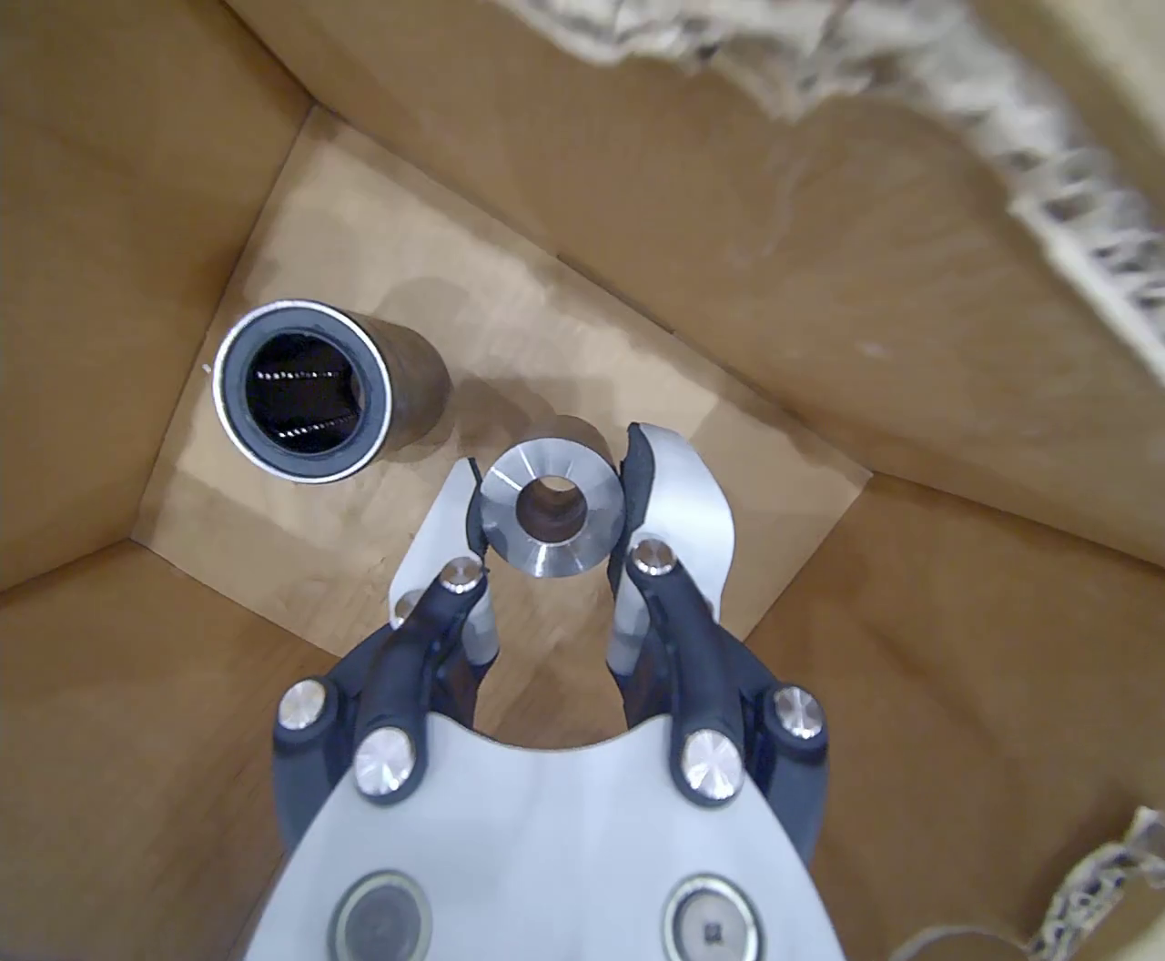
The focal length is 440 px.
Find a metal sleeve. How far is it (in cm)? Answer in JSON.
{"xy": [592, 537], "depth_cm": 10.3}
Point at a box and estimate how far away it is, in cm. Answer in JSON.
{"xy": [136, 226], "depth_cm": 12.5}
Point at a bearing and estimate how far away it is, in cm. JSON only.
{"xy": [410, 381], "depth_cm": 13.7}
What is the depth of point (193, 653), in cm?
17.0
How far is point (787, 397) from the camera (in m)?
0.168
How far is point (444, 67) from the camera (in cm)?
8.2
